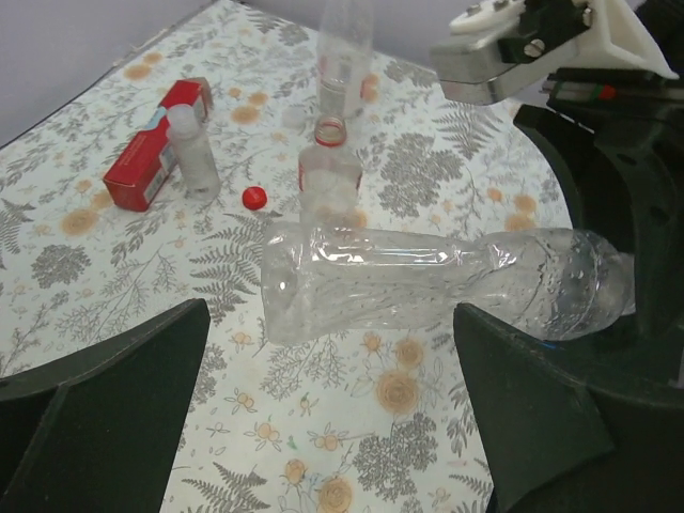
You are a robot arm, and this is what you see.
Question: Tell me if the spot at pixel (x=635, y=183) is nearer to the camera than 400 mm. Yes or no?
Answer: Yes

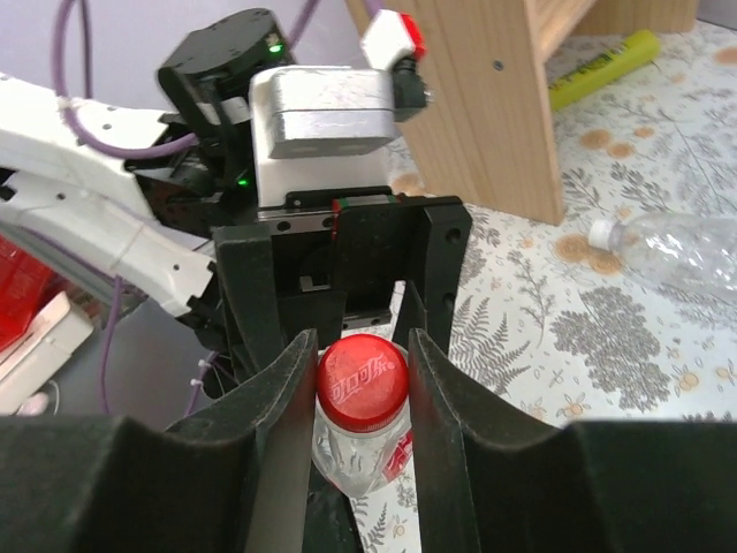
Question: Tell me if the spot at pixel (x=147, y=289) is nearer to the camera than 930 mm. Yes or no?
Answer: Yes

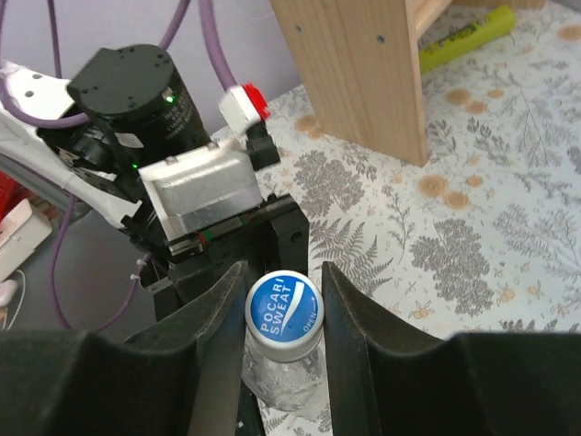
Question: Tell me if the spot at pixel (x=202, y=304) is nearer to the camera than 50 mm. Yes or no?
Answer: No

